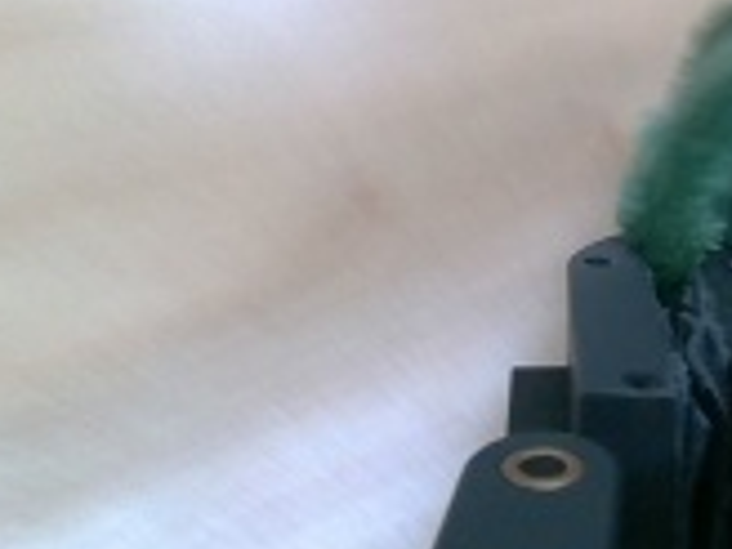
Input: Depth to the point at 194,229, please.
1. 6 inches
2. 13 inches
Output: 1
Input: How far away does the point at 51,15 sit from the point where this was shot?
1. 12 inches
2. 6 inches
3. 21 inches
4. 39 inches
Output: 2
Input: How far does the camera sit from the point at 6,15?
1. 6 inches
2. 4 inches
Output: 1
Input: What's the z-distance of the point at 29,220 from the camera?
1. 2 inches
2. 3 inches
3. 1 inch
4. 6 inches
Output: 4
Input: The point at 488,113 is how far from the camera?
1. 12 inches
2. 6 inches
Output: 2
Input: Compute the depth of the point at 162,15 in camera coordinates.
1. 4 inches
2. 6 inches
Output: 2
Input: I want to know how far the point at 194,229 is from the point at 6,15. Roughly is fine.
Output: 2 inches
